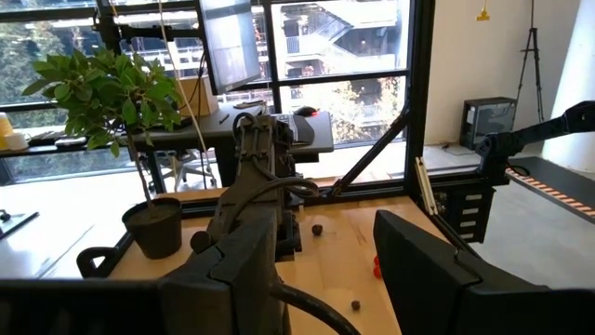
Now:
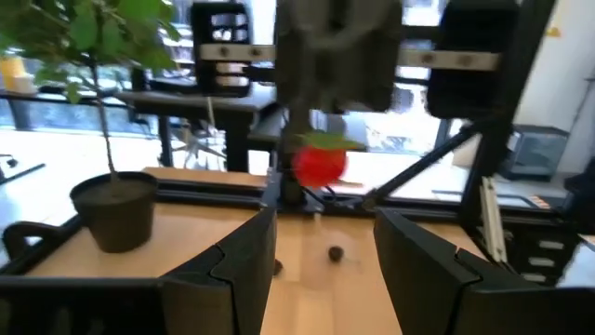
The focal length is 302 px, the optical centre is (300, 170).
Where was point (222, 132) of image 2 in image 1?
[214, 156]
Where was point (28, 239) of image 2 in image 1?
[95, 260]
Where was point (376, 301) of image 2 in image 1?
[348, 255]
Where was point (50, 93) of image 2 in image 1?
[42, 145]
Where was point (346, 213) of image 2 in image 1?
[322, 202]
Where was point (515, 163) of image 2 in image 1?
[476, 134]
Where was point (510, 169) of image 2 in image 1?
[472, 141]
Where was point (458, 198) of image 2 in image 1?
[403, 175]
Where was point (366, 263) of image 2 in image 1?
[340, 233]
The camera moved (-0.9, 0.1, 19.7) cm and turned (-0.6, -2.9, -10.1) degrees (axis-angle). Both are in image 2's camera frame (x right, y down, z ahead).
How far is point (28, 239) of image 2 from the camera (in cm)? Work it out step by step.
Match in image 1: (95, 260)
Lens distortion: small
Corrected for the turn = (95, 260) rotated by (0.6, 2.9, 10.1) degrees = (105, 219)
Parallax in x = 105 - 28 = 77 px
Pixels from centre = 105 - 300 = -195 px
Depth = (focal length · move right - pixels from centre · move ahead) / parallax = (302 · (-0.9) - (-195) · 19.7) / 77 = (-271.8 - (-3841.5)) / 77 = 3569.7 / 77 = 46.4 cm
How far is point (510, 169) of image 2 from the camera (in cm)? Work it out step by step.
Match in image 1: (472, 141)
Lens distortion: small
Corrected for the turn = (472, 141) rotated by (0.6, 2.9, 10.1) degrees = (496, 170)
Parallax in x = 496 - 510 = -14 px
Pixels from centre = 496 - 300 = 196 px
Depth = (focal length · move right - pixels from centre · move ahead) / parallax = (302 · (-0.9) - 196 · 19.7) / (-14) = (-271.8 - 3861.2) / (-14) = -4133 / (-14) = 295.2 cm
